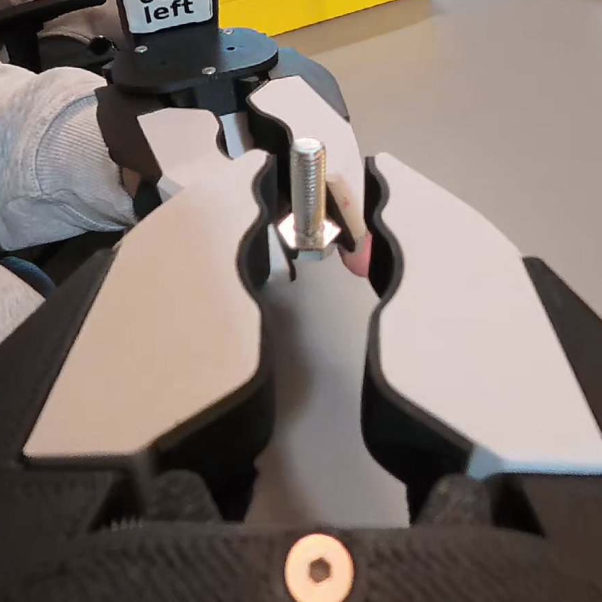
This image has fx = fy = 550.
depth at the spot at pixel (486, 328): 8.3 centimeters
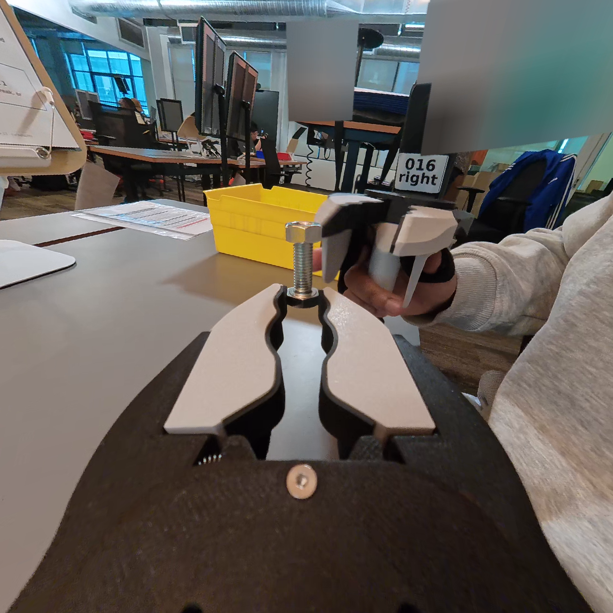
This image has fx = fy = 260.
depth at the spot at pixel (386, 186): 184.6 centimeters
